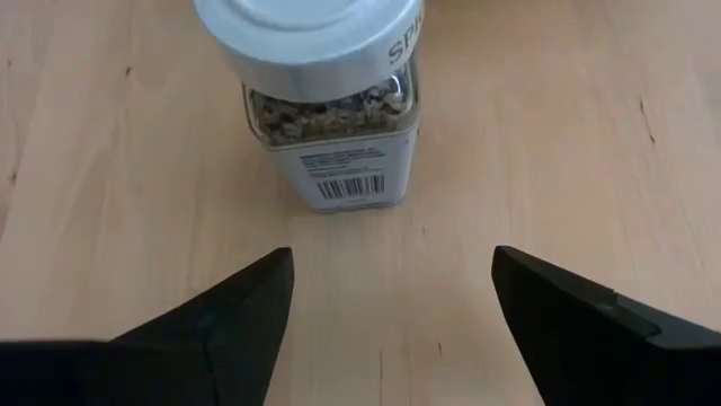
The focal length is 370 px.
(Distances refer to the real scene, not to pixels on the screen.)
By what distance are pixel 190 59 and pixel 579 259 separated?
20.9 cm

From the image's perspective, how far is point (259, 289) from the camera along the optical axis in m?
0.077

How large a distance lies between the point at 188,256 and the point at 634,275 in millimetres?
190

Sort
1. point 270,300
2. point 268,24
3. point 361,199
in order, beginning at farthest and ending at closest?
1. point 361,199
2. point 270,300
3. point 268,24

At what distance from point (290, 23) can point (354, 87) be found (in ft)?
0.052

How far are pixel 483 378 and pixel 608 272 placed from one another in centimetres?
6.7

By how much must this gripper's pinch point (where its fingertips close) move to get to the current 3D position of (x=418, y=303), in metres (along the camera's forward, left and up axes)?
(0.042, -0.013, -0.022)

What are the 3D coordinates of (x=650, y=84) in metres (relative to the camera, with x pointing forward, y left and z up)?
(0.170, -0.135, 0.056)

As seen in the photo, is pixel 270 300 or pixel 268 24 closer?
pixel 268 24

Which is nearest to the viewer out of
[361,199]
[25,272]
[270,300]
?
[270,300]

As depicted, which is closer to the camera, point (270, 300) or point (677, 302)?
point (270, 300)

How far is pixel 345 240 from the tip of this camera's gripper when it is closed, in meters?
0.054

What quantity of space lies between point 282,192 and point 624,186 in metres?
0.151

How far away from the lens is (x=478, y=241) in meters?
0.156

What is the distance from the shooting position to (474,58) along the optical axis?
17.9 cm

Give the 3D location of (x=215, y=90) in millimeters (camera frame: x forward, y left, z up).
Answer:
(185, 73, 57)

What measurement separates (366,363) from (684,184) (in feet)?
0.510

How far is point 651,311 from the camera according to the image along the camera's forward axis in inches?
2.70

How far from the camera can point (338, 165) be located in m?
0.108

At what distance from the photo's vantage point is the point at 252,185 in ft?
0.558

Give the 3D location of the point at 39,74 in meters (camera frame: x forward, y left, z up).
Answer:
(0.195, 0.172, 0.070)

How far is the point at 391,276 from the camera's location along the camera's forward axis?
15.5cm

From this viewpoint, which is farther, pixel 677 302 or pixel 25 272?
pixel 25 272

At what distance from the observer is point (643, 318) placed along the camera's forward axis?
2.57 inches

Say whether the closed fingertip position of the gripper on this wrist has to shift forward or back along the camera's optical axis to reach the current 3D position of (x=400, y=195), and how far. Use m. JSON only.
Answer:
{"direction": "forward", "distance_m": 0.040}

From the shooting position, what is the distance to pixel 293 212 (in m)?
0.165

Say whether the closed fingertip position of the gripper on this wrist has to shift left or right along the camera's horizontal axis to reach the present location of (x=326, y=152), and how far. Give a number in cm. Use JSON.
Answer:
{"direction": "left", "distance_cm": 2.0}
